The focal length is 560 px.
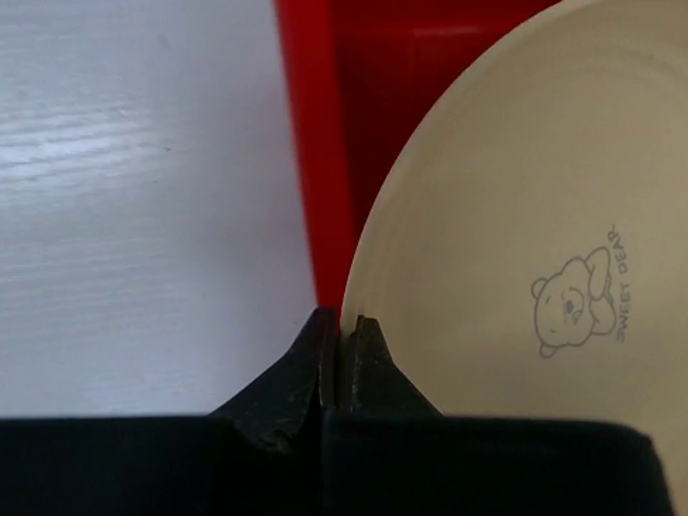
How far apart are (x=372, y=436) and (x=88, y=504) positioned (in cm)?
1.7

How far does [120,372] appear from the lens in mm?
232

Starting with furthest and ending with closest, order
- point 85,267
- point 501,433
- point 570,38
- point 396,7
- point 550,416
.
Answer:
point 85,267 > point 396,7 > point 550,416 > point 570,38 > point 501,433

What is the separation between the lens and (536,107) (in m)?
0.146

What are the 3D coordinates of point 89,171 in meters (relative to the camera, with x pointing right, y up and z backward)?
(-0.097, 0.033, -0.215)

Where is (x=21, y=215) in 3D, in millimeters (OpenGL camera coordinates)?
(-121, 16, -213)

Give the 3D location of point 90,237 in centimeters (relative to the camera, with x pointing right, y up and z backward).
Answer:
(-9.8, 0.8, -22.0)

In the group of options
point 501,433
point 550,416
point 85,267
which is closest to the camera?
point 501,433

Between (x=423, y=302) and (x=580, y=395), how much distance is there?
66 millimetres

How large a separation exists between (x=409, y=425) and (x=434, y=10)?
20.4 centimetres

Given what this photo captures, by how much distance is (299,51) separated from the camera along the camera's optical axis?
151 millimetres

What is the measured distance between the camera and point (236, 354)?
9.52 inches

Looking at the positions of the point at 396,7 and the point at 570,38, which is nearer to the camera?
the point at 570,38

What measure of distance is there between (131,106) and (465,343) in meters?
0.152

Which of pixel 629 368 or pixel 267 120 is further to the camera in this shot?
pixel 267 120

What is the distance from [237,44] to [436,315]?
0.445 ft

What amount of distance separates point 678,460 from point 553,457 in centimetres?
19.4

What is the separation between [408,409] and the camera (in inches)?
3.24

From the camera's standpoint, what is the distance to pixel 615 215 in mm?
162

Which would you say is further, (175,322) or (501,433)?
(175,322)

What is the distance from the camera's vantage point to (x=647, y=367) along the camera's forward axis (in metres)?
0.177

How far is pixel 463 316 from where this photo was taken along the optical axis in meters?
0.156

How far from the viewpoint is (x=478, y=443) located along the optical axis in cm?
3.3
